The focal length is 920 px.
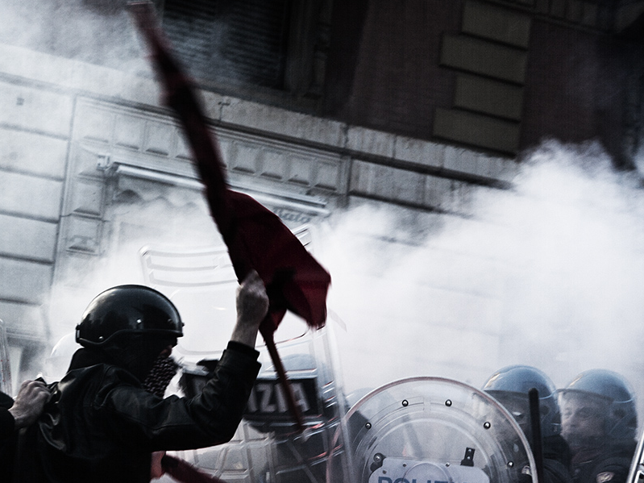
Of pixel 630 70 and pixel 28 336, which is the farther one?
pixel 630 70

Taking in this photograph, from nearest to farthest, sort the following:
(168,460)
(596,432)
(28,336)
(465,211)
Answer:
1. (168,460)
2. (596,432)
3. (28,336)
4. (465,211)

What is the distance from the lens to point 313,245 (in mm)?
2625

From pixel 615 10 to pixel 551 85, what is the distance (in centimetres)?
83

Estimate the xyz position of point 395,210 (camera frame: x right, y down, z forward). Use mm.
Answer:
(508, -212, 6391)

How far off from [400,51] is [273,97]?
1069mm

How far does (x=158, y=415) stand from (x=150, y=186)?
13.9 ft

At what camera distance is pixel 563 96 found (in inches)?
283

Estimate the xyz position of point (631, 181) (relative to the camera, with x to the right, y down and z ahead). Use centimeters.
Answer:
(231, -45, 689)

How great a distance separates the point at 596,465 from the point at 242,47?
4051mm

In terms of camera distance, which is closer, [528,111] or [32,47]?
[32,47]

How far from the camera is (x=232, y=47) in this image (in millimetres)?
6429

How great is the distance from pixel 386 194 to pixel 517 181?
1023 millimetres

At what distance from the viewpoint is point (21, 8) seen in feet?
18.1

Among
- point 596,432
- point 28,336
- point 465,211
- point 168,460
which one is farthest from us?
point 465,211

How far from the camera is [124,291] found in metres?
2.10

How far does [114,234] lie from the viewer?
5.71m

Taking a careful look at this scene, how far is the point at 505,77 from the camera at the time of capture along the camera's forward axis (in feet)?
22.9

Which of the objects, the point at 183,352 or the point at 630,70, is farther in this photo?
the point at 630,70

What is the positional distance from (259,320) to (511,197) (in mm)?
5008

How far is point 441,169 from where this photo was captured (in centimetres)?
657

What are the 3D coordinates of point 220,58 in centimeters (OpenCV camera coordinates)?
(-70, -125, 633)

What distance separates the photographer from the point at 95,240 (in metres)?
5.69
